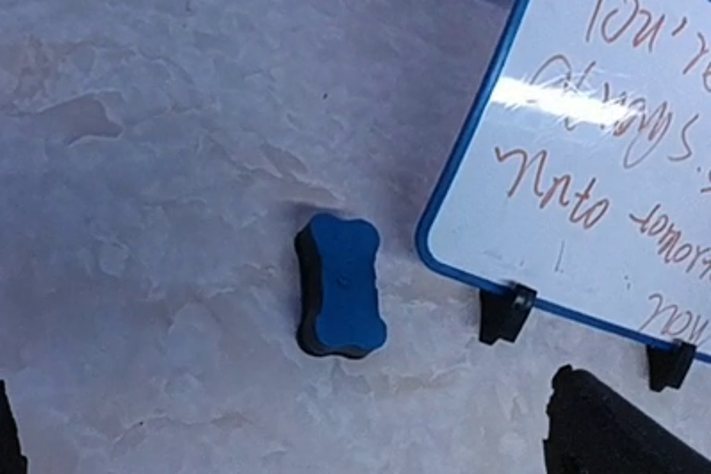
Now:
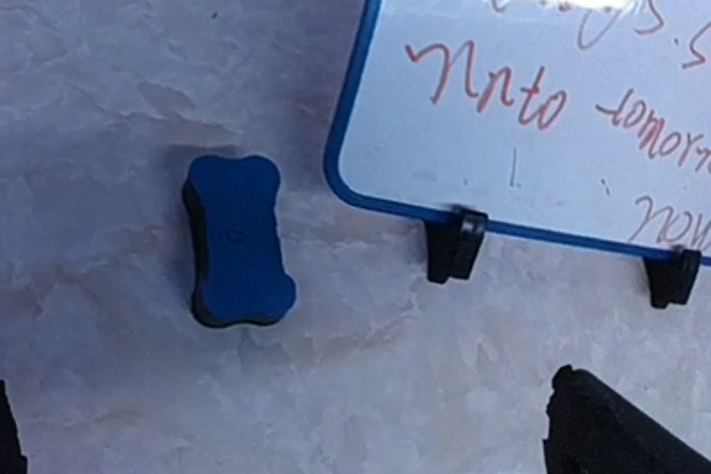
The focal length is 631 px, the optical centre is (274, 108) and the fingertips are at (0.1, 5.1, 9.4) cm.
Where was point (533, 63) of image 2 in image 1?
[588, 174]
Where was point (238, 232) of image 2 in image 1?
[346, 279]
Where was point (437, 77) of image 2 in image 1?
[514, 176]
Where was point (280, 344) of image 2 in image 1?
[364, 376]
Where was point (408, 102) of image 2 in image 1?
[490, 193]
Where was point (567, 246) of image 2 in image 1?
[590, 328]
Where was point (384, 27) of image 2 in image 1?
[482, 131]
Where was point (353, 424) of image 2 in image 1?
[414, 449]
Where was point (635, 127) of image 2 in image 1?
[657, 236]
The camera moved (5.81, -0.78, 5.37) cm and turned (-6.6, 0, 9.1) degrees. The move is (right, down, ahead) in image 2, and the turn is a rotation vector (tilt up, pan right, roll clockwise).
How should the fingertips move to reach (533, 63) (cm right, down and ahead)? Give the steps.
Match in image 1: (588, 174)
Lens distortion: too large to triangulate
Depth ≈ 26.1 cm
Right of the camera ≈ 11.4 cm
Down from the camera ≈ -2.0 cm
Offset = (right, down, depth) − fingertips = (11.4, -2.0, 26.1) − (0.1, 5.1, 9.4) = (11.3, -7.1, 16.7) cm
Between the fingers? no
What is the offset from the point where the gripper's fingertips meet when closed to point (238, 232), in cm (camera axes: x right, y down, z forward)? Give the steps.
Match in image 1: (346, 279)
Lens distortion: small
Without the rotation = (346, 279) rotated by (6.6, 0, -9.1) degrees = (364, 190)
Disparity in x = 364 − 238 = 126 px
Pixels from centre = 364 − 274 = 90 px
Depth = (focal length × move right − pixels from centre × move ahead) / disparity = (631 × 5.81 − 90 × 5.37) / 126 = (3666.11 − 483.3) / 126 = 3182.81 / 126 = 25.3 cm
Right of the camera = (x − centre x) × depth / focal length = (238 − 274) × 25.3 / 631 = -1.4 cm
Down from the camera = (y − centre y) × depth / focal length = (232 − 108) × 25.3 / 631 = 5.0 cm
Offset = (right, down, depth) − fingertips = (-1.4, 5.0, 25.3) − (0.1, 5.1, 9.4) = (-1.5, -0.1, 15.9) cm
Between the fingers? no
